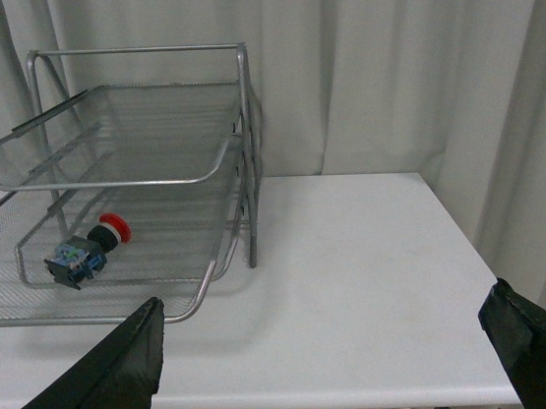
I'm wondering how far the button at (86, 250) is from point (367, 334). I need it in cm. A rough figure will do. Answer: 30 cm.
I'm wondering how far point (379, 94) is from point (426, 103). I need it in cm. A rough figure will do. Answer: 9 cm.
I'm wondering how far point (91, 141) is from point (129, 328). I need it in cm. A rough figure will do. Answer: 66 cm.
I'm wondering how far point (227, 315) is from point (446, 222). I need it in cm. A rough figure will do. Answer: 37 cm.
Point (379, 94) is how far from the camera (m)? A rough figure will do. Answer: 0.67 m.
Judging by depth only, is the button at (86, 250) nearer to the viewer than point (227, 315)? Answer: Yes.
